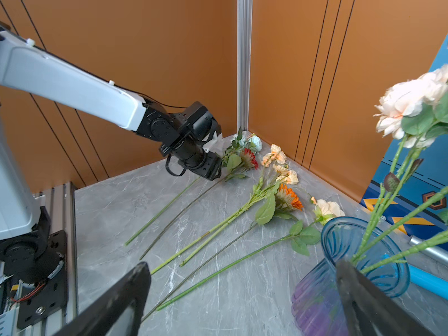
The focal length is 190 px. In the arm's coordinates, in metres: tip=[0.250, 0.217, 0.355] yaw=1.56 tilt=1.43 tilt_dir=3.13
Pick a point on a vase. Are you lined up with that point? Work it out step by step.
Vase: at (317, 307)
Where the gripper would land, going straight down: below the picture
Offset right in the picture ≈ 0.120 m
Offset up in the picture ≈ 0.075 m
Picture right, in the arm's axes = (cos(yaw), sin(yaw)) = (cos(1.56), sin(1.56)) = (0.011, 1.000)
Picture up, in the arm's axes = (-sin(yaw), cos(yaw)) = (-1.000, 0.011)
Move = offset right · picture right + offset up · picture up = 0.120 · (0.011, 1.000) + 0.075 · (-1.000, 0.011) = (-0.074, 0.121) m
Goal = tip + move = (0.250, 0.217) + (-0.074, 0.121) = (0.176, 0.338) m
Length of the move = √((-0.074)² + 0.121²) = 0.142 m
Lined up (within 0.02 m)? 0.142 ≥ 0.02, so no
